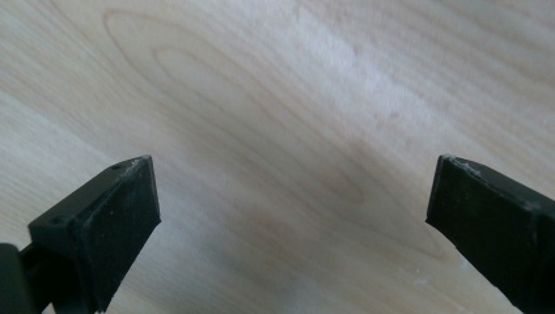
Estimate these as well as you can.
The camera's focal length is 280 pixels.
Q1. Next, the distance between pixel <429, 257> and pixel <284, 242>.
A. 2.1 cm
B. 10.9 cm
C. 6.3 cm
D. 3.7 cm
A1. C. 6.3 cm

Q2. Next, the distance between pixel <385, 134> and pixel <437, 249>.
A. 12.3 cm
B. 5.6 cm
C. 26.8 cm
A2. B. 5.6 cm

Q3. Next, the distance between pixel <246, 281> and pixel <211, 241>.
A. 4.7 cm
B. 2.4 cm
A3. B. 2.4 cm

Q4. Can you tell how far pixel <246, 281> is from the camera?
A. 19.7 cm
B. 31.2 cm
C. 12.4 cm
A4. C. 12.4 cm

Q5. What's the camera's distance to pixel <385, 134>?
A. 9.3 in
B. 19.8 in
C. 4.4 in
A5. C. 4.4 in

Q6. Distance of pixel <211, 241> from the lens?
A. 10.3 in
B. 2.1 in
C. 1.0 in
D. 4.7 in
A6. D. 4.7 in

